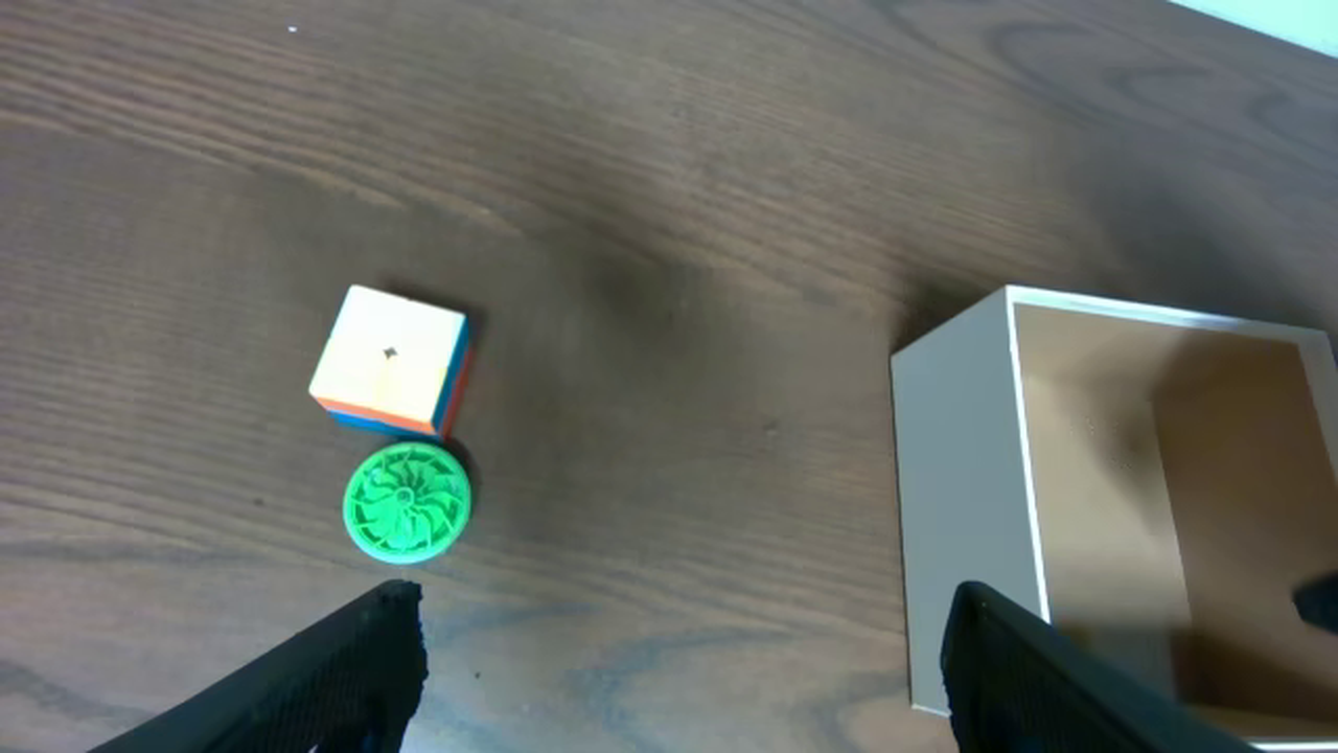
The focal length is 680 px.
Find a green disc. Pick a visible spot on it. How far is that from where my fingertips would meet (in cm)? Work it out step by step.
Where the fingertips would meet: pixel (668, 617), depth ≈ 9.5 cm
Green disc: pixel (406, 494), depth ≈ 28.8 cm
Forward = object depth - fingertip depth = 28.8 - 9.5 = 19.3 cm
Right of the fingertips ≈ -11.3 cm
Down from the fingertips ≈ 1.6 cm
Distance = √(forward² + right² + down²) = √(19.3² + (-11.3)² + 1.6²) = 22.4 cm
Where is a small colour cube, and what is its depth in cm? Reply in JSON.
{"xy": [387, 379], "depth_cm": 27.7}
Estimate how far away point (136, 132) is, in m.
0.33
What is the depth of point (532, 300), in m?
0.35
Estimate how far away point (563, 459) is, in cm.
33.4
